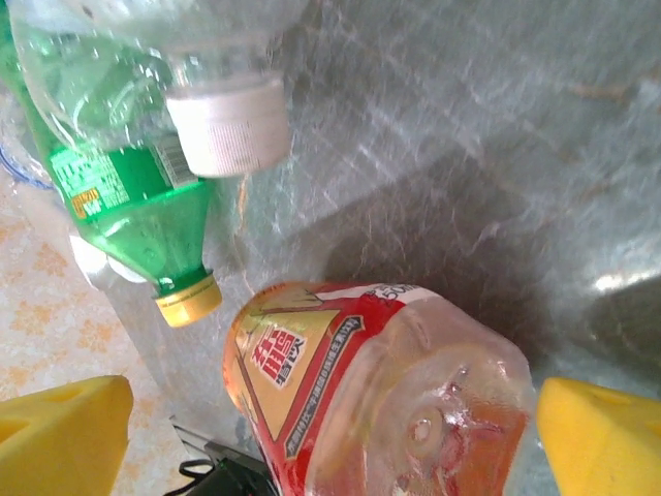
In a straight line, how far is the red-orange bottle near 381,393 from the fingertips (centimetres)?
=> 1.4 centimeters
